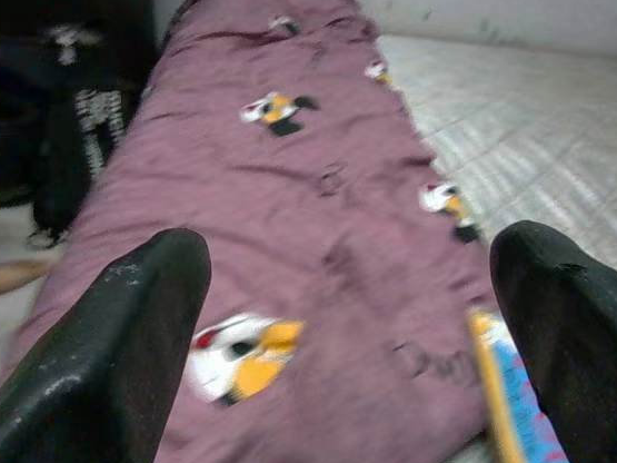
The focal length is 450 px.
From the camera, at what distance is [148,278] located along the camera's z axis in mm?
74

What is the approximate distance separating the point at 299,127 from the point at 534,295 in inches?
24.73

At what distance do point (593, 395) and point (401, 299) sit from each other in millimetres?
295

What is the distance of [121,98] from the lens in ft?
3.289

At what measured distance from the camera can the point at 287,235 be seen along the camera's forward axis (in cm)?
46.6

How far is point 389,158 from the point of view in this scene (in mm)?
607

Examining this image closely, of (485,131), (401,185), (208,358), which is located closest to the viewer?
(208,358)

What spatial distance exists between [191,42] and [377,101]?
1.350 feet

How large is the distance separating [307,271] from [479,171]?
37.0 centimetres

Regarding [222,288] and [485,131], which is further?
[485,131]

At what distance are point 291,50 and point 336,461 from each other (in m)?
0.874

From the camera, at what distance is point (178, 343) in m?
0.088

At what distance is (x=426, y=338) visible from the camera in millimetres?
329

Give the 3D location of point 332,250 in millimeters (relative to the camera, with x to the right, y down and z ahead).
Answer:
(20, 16, 371)

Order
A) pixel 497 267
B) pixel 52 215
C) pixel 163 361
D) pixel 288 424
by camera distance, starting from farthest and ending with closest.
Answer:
pixel 52 215, pixel 288 424, pixel 497 267, pixel 163 361

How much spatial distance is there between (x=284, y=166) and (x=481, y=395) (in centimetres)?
36.9

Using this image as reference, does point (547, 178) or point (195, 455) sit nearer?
point (195, 455)

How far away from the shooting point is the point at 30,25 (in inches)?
36.54

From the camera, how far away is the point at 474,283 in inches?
16.45

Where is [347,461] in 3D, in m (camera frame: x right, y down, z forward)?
(0.021, 0.122, 0.240)

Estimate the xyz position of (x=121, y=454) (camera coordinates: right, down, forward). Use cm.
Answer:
(-2.7, 3.2, 6.6)

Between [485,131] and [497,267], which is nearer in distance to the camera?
[497,267]

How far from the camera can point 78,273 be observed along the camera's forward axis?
41.3 centimetres
